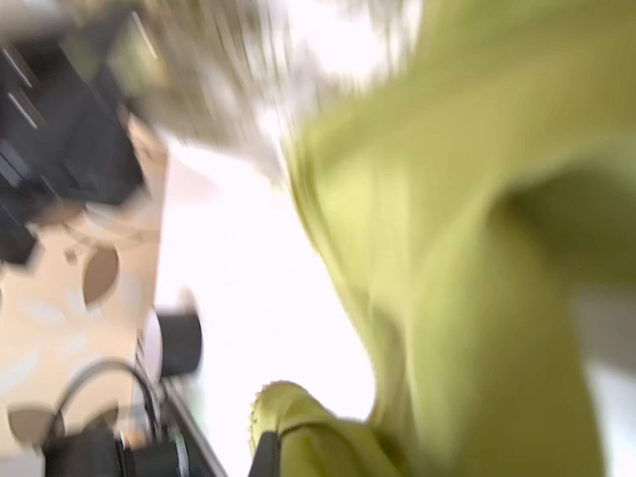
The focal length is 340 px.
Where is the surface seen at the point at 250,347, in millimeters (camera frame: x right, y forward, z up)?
(-65, 313, -97)

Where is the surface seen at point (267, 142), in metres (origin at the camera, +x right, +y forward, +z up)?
(-0.031, 0.202, 0.053)

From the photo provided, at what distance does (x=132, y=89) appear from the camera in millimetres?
149

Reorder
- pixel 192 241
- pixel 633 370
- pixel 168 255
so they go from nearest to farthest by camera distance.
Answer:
pixel 633 370 < pixel 192 241 < pixel 168 255

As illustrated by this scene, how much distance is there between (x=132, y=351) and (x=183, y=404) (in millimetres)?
281

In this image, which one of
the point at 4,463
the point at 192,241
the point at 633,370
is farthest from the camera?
the point at 192,241

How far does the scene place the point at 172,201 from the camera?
0.533 meters

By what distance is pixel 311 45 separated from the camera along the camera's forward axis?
0.164 metres

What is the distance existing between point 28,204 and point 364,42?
182mm

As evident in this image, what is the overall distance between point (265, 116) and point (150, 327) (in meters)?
0.323

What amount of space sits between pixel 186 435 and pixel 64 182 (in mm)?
345

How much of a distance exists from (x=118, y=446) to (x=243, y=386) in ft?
0.579

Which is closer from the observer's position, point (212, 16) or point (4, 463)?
point (212, 16)

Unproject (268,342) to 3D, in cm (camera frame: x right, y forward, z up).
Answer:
(-4.4, 28.9, -8.5)

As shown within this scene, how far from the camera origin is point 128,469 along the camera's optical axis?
33.7 cm

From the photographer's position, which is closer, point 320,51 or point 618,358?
point 618,358

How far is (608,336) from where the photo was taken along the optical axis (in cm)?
13.0

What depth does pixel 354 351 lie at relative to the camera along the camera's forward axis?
215 mm

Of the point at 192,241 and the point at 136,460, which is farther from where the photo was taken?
the point at 192,241

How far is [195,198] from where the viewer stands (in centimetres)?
45.2

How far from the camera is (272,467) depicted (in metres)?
0.074

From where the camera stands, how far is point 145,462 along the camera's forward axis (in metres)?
0.346

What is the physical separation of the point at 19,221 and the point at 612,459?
0.286 m
